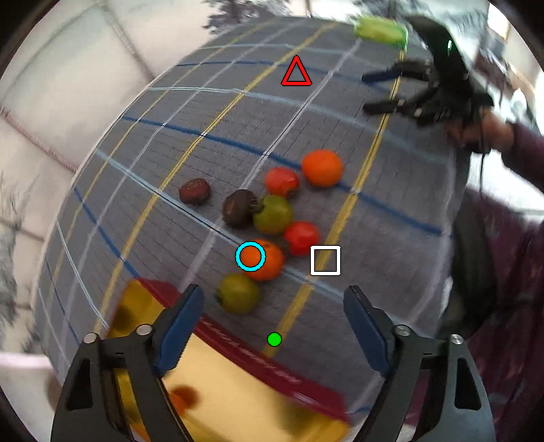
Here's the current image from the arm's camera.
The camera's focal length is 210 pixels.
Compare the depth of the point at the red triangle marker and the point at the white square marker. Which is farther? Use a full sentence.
Of the point at the red triangle marker and the point at the white square marker, the one farther from the camera is the point at the red triangle marker.
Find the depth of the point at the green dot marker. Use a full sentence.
The point at the green dot marker has a depth from the camera of 16.9 cm.
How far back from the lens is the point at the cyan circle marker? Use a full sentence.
In camera coordinates, the point at the cyan circle marker has a depth of 16.8 cm.
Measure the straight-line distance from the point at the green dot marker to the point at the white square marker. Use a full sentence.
The estimated distance from the point at the white square marker to the point at the green dot marker is 8.6 cm.
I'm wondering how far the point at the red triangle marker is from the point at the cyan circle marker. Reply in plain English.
Straight-line distance, the point at the cyan circle marker to the point at the red triangle marker: 32.8 cm.
